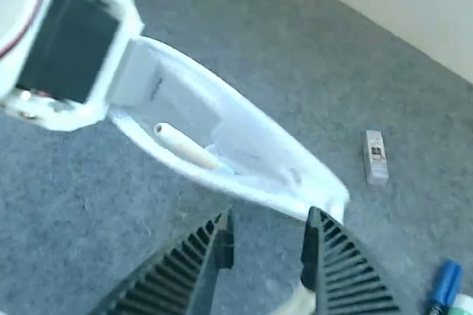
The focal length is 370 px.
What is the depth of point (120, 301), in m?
0.083
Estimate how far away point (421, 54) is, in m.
0.490
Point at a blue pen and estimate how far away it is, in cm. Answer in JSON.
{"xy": [443, 282], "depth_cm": 29.4}
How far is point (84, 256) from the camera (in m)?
0.296
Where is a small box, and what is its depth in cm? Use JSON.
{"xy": [374, 157], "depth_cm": 35.9}
